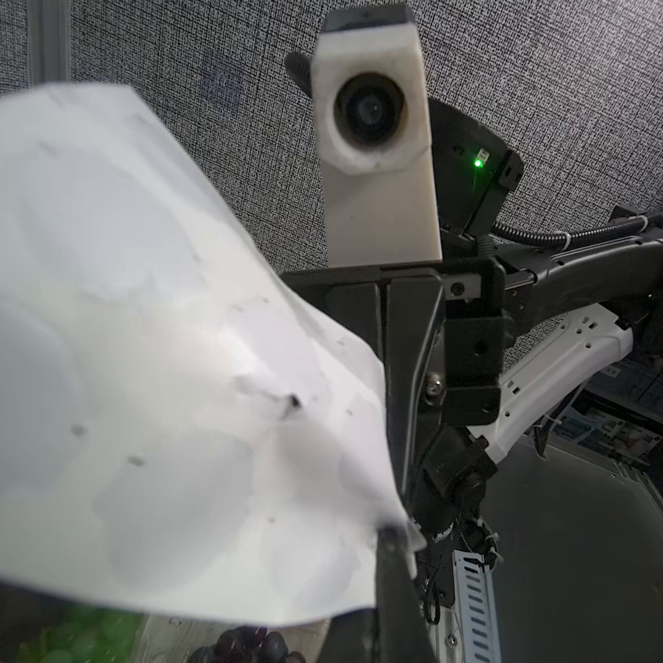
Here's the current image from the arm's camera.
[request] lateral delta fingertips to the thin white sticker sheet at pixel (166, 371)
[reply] Should be 0.026 m left.
